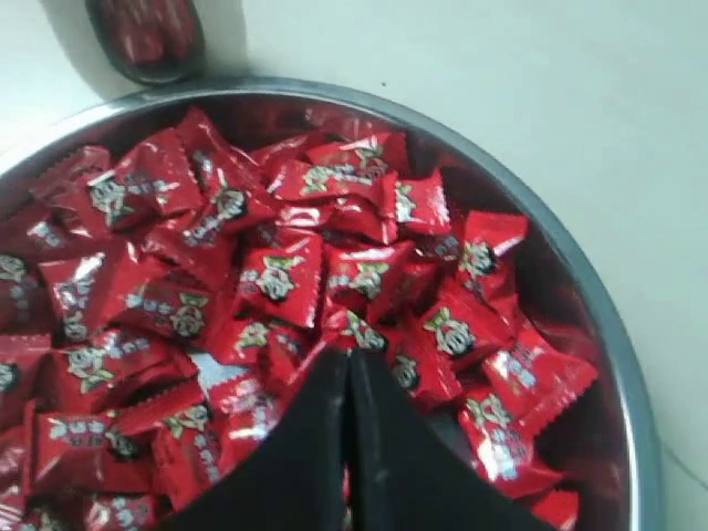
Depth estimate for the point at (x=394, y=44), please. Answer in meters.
0.271 meters or so.
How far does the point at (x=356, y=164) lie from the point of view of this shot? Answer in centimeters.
Depth: 20.0 centimeters.
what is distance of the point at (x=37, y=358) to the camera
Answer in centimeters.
It's 17.1 centimeters away.
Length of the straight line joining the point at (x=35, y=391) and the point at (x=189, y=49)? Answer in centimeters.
Around 13.0 centimeters, point to point.
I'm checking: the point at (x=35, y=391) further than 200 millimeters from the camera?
no
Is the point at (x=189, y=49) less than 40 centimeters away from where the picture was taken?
yes
